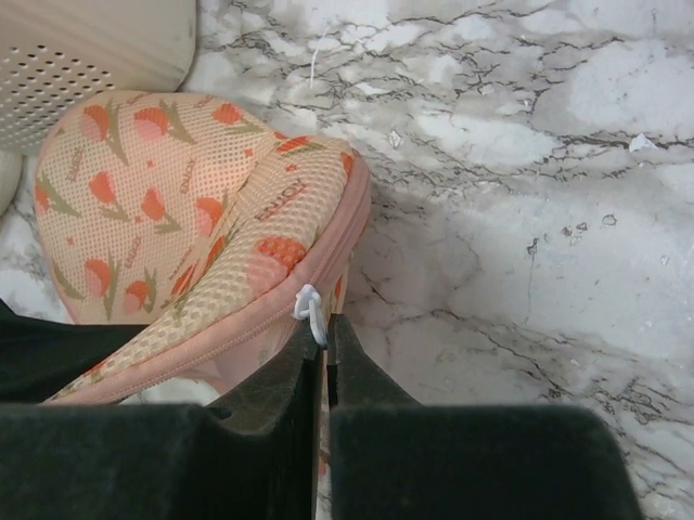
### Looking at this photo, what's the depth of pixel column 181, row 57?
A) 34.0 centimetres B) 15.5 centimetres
A)

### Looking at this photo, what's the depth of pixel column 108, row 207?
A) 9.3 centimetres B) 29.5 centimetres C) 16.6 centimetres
B)

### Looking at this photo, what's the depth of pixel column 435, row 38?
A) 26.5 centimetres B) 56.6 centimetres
A)

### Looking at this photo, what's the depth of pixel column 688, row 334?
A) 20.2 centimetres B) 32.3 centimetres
A)

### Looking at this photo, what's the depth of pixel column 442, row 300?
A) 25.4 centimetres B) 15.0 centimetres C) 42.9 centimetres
A)

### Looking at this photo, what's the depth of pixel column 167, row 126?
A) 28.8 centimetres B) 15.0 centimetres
A)

